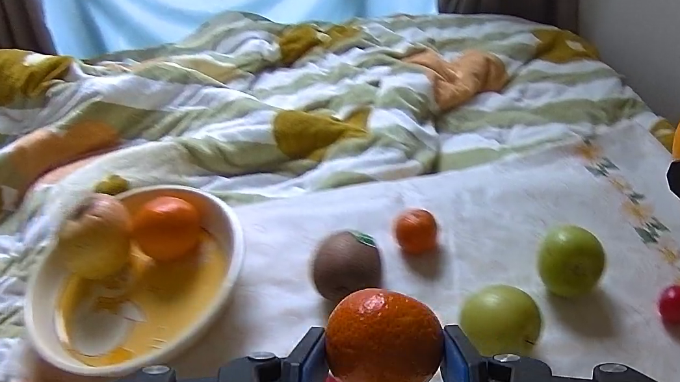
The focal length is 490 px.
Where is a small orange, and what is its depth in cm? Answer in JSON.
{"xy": [383, 338], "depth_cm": 12.4}
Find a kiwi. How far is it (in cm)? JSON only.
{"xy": [347, 262], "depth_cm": 33.0}
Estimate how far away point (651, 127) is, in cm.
77.6
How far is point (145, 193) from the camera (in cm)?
40.1
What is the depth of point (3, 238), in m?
0.69
